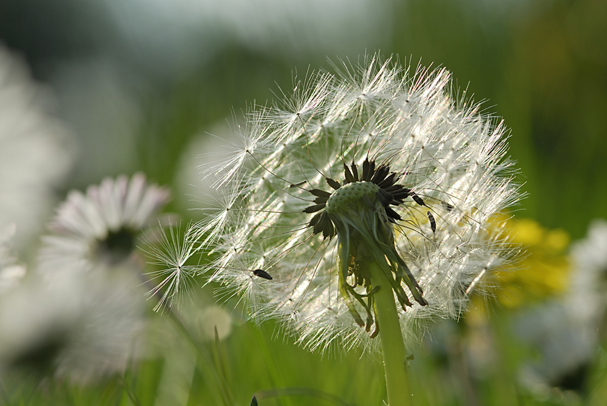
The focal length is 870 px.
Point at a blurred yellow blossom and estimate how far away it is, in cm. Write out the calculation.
Location: (533, 263)
Endpoints: (521, 304), (541, 225)
Apparent size = √((541 - 521)² + (304 - 225)²) = 81 px
Actual size ≈ 1.6 cm
Depth = focal length × actual size / apparent size = 870 × 1.6 / 81 = 17.2 cm
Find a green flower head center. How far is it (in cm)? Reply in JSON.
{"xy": [351, 198], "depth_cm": 10.9}
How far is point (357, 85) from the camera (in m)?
0.128
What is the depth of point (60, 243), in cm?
14.3
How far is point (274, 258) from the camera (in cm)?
12.6
